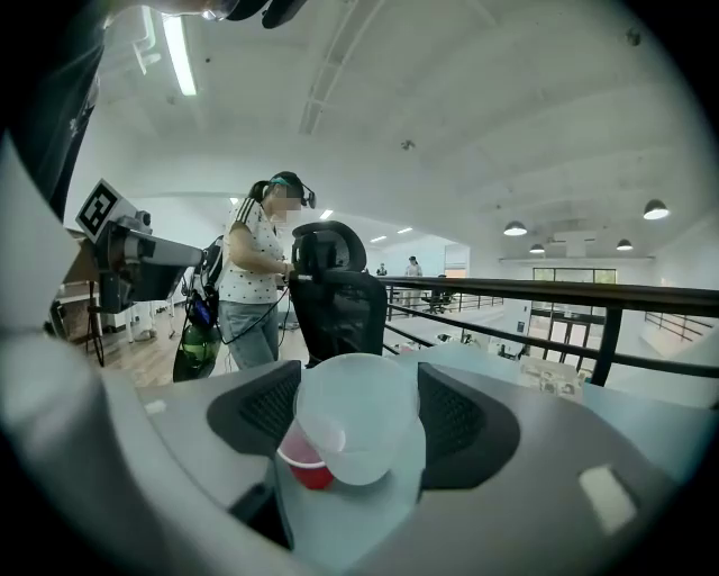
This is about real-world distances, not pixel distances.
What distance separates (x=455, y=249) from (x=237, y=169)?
5.846 metres

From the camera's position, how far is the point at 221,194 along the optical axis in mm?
2043

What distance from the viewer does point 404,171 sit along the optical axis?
10.365ft

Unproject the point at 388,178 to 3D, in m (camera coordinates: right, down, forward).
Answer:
(0.568, -2.089, 3.090)

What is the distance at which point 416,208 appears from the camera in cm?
353.1

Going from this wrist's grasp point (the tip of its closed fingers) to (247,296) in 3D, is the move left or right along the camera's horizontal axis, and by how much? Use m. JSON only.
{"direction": "left", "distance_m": 0.481}

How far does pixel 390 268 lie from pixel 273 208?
4.559m

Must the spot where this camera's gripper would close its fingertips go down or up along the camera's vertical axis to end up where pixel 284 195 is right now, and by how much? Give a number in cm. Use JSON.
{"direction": "up", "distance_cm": 49.5}

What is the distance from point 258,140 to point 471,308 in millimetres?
6516

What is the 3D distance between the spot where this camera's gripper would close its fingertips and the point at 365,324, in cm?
37.5

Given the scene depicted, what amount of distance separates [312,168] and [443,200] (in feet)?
10.156

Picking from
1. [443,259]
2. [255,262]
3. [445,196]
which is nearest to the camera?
[255,262]

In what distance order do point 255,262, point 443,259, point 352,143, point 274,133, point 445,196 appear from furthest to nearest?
point 443,259 > point 445,196 > point 352,143 > point 274,133 > point 255,262

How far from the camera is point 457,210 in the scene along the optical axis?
396.9 cm

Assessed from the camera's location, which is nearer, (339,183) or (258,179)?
(258,179)

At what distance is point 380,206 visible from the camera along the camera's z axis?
10.478 ft

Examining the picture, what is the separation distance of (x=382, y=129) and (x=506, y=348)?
7.416 m

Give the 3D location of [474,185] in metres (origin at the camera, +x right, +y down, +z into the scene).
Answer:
(2.879, -2.441, 3.455)

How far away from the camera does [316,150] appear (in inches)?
96.86

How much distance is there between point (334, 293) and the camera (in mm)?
523

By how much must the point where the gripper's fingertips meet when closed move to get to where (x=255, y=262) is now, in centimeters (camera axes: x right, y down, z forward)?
(-41.6, -13.3, 51.9)

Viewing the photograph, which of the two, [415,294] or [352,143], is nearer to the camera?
[352,143]

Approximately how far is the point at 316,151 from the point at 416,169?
2132 mm

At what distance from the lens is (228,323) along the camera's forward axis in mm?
638

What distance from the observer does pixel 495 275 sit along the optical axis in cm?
529.3

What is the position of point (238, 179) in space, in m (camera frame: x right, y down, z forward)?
(-1.891, -1.607, 2.088)

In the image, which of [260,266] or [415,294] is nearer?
[260,266]
